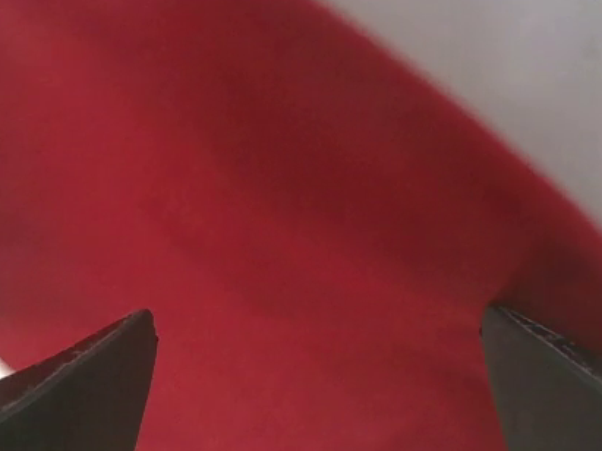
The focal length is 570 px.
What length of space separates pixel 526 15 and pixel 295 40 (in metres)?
0.06

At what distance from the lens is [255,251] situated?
0.19 meters

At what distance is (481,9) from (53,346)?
8.70 inches

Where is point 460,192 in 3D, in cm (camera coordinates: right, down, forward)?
(4.1, -0.8, 14.5)

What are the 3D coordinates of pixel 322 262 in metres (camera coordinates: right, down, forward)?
(0.007, 0.012, 0.174)

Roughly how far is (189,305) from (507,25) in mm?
140

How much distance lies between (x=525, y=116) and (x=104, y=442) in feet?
0.45

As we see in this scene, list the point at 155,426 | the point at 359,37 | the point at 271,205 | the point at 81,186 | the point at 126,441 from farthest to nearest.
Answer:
the point at 155,426
the point at 81,186
the point at 271,205
the point at 359,37
the point at 126,441

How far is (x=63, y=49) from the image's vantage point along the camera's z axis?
0.19 m

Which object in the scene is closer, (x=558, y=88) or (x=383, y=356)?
(x=558, y=88)

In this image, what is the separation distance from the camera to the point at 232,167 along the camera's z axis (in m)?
0.18

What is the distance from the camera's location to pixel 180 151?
187 mm

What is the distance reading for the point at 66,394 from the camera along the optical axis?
9.9 centimetres

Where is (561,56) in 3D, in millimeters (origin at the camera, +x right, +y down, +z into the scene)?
(69, -45, 151)

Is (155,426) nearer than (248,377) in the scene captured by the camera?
No

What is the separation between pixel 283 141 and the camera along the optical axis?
0.17 meters

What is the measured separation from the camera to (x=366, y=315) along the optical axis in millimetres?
174

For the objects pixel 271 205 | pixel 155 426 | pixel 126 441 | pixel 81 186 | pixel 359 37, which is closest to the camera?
pixel 126 441

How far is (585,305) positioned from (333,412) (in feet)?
0.32

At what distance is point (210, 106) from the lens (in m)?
0.17

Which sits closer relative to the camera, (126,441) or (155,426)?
(126,441)

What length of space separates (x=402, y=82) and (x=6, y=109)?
0.15 metres

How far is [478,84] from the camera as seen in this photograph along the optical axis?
0.536ft
